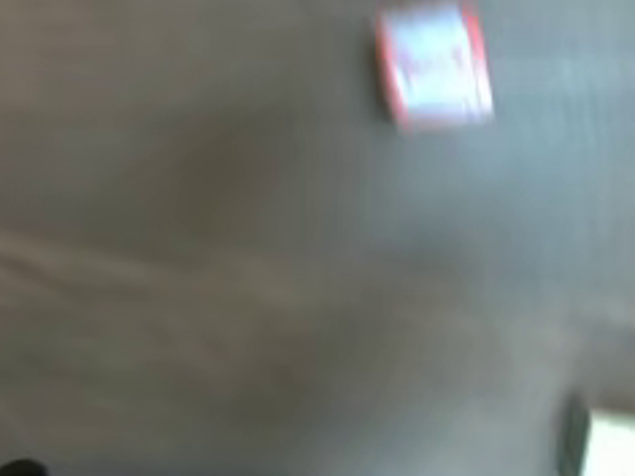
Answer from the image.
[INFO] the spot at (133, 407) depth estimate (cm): 31
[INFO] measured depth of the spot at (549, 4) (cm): 28
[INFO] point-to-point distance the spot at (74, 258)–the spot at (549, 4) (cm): 18
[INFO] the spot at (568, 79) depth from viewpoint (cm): 28
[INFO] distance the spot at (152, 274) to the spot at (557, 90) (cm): 15
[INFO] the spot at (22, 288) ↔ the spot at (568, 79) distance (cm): 19
